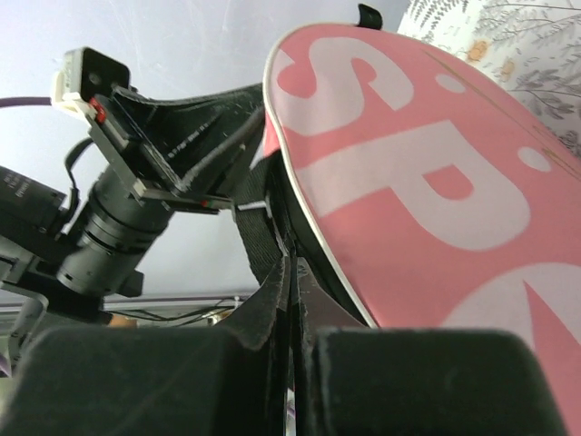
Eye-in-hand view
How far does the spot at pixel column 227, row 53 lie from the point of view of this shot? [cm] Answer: approximately 47.8 centimeters
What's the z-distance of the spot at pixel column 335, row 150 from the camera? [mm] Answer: approximately 177 millimeters
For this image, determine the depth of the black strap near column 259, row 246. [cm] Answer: approximately 17.5 centimeters
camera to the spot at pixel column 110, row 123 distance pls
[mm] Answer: approximately 233 millimeters
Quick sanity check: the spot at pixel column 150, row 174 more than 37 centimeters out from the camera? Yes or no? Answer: no
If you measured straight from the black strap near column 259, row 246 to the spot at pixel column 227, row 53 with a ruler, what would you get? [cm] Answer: approximately 39.4 centimeters
